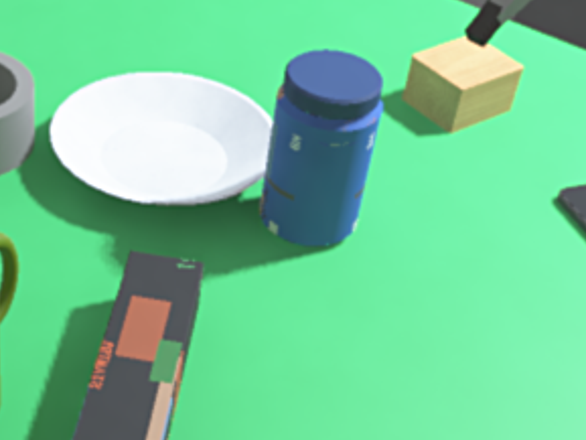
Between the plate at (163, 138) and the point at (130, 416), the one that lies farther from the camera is the plate at (163, 138).
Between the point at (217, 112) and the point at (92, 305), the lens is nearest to the point at (92, 305).
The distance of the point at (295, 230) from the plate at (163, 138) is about 14.5cm.
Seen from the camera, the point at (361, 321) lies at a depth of 77.8cm.
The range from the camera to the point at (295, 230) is 81.6cm.
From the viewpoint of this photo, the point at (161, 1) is 106.9cm away.
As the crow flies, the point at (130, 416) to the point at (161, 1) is 52.5cm.
